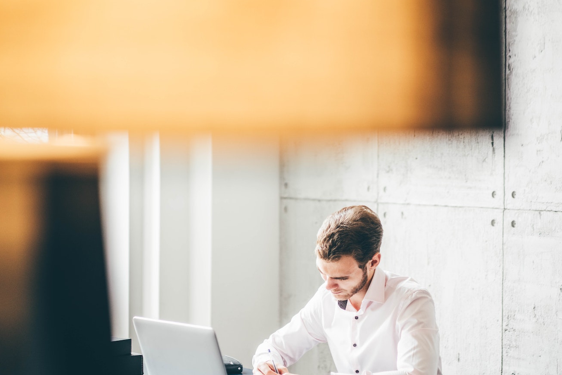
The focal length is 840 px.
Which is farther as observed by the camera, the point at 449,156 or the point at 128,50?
the point at 449,156

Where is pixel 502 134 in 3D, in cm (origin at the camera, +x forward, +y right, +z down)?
(39, 10, -2)

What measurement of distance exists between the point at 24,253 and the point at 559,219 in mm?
3674

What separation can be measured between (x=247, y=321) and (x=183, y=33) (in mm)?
5081

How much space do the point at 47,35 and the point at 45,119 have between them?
3 cm

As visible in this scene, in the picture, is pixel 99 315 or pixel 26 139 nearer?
pixel 26 139

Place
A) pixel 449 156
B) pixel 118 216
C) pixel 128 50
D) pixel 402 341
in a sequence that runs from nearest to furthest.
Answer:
pixel 128 50
pixel 402 341
pixel 449 156
pixel 118 216

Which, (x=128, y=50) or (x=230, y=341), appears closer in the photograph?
(x=128, y=50)

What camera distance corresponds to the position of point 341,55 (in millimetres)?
324

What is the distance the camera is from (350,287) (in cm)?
325

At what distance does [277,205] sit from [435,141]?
5.09 meters

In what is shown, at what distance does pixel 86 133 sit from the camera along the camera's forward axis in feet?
0.88

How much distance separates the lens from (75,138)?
0.28 metres

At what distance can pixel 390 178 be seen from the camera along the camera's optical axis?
465 centimetres

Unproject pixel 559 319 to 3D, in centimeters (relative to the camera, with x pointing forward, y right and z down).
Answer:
(375, 123, 58)

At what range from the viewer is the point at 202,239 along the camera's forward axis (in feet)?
16.9

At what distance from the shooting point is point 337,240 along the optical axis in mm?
3222

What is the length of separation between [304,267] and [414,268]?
920mm

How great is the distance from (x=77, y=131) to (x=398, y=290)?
3056 mm

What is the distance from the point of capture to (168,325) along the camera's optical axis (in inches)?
105

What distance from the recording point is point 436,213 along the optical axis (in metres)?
4.40

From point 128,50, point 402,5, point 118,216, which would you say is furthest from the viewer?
point 118,216

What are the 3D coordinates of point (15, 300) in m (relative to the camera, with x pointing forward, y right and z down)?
(0.33, -0.11, 0.05)
